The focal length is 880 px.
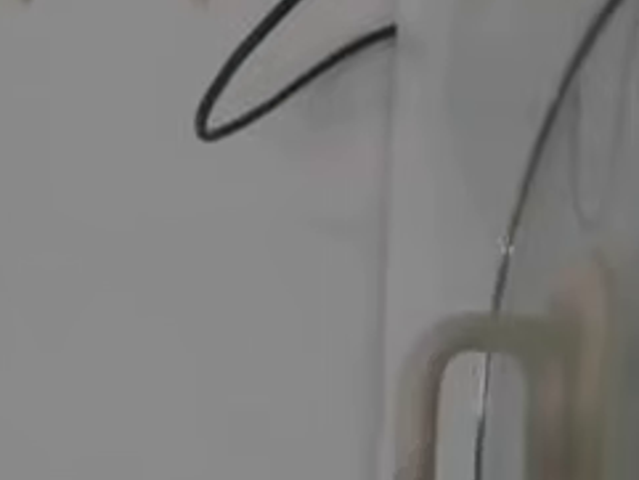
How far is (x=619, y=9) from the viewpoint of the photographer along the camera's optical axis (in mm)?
280

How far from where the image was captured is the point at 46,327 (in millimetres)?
589

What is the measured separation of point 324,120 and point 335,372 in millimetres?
180

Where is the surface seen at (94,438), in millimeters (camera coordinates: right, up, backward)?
(-155, -136, -586)

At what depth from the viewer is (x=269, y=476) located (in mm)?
595

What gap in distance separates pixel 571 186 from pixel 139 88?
0.39m

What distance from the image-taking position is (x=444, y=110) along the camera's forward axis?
0.50 meters

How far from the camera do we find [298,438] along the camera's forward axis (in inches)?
23.71

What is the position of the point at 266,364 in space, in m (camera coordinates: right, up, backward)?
(-0.038, -0.088, -0.609)

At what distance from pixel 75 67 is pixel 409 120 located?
23.0cm

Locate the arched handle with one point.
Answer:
[491,335]

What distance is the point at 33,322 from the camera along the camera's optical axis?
0.59 meters

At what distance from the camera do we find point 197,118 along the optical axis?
59.2 cm

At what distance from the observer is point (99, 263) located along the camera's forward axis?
0.60 m

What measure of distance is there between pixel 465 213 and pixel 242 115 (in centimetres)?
22.7
